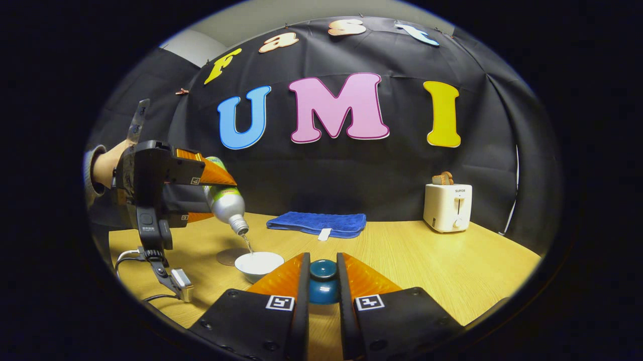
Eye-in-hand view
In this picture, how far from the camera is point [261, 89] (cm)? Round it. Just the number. 61
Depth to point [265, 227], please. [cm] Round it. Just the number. 55
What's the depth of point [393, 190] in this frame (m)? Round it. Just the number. 0.54
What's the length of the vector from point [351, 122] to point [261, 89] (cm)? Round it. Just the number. 48
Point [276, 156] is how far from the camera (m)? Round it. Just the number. 0.65
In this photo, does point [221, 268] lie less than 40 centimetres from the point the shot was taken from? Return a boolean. True
